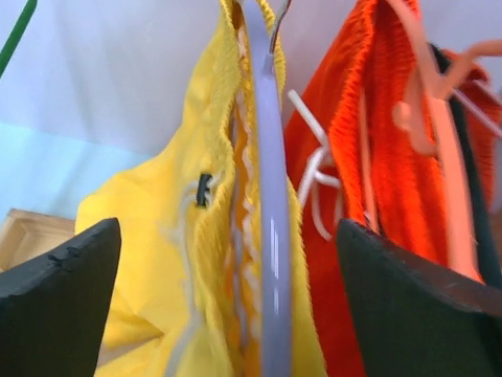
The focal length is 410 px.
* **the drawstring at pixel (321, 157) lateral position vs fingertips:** right 0.063 m
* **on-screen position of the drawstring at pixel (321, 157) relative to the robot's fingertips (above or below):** above
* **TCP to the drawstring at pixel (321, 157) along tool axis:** 0.110 m
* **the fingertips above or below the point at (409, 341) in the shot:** above
